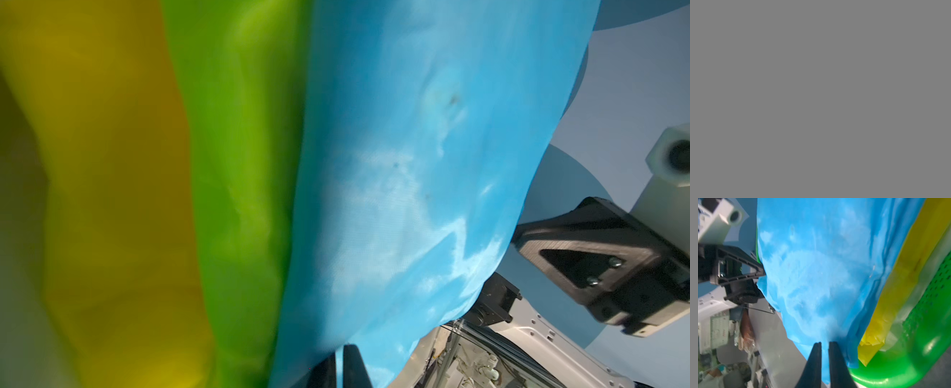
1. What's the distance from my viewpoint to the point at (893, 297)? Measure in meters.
0.127
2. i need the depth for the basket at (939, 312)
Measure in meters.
0.088
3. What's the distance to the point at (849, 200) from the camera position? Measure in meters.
0.065
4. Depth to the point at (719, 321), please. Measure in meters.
0.678
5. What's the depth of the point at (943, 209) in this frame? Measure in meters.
0.102
